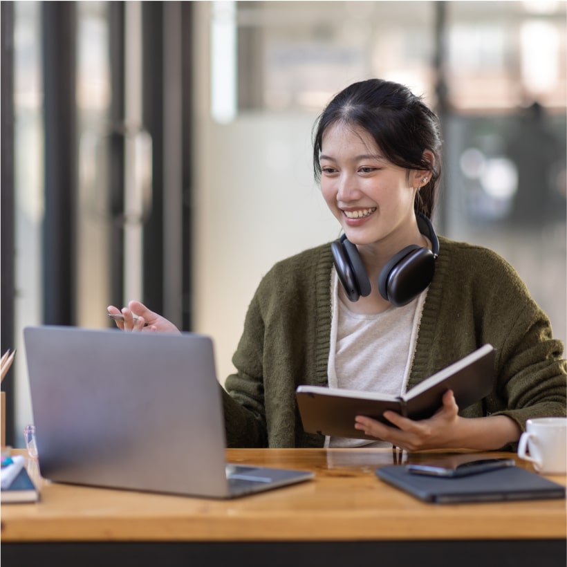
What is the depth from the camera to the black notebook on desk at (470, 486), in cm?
428.2
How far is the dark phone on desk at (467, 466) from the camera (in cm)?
436.9
